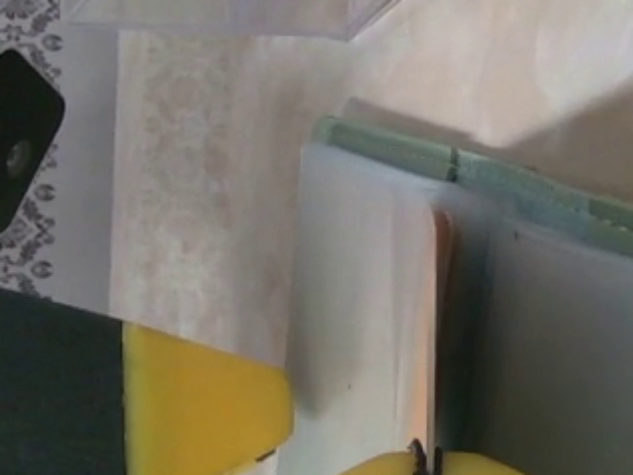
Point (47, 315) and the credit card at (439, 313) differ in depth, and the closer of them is the credit card at (439, 313).
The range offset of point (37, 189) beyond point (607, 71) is 53.2 cm.
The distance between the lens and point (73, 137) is 64.7 cm.
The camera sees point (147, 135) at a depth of 46.8 cm.
